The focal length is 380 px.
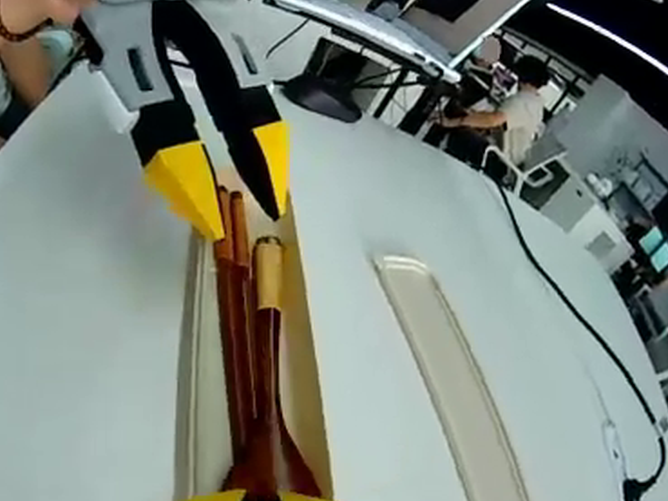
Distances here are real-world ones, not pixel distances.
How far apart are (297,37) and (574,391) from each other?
179.8 cm

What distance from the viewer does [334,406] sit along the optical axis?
17.1 cm

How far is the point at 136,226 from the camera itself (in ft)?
0.61

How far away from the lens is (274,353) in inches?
6.51

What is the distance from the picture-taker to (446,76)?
0.45m

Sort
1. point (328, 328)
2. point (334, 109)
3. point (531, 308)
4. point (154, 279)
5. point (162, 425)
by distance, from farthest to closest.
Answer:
point (334, 109) > point (531, 308) > point (328, 328) > point (154, 279) > point (162, 425)

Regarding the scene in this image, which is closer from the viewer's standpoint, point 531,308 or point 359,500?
point 359,500

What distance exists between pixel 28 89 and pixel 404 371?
71.8 centimetres

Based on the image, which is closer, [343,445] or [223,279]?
[343,445]

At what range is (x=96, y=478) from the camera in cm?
9.7

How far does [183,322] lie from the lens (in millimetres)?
161

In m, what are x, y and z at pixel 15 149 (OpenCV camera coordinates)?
(-0.202, -0.080, 0.183)

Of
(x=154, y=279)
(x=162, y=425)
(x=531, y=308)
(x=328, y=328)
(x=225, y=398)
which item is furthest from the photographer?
(x=531, y=308)

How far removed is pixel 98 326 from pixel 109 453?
5.7 cm

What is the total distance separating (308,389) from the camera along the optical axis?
162mm

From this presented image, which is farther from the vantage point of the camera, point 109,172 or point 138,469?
point 109,172

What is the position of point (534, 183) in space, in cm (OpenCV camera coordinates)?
(172.3, -63.0, 292.4)

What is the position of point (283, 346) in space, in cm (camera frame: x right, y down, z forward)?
(-2.4, 4.6, 18.0)

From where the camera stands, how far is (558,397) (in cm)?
29.4

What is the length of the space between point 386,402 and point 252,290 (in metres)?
0.09

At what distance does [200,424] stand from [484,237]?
0.38m

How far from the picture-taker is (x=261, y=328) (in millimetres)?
172

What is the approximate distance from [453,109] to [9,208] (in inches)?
87.63
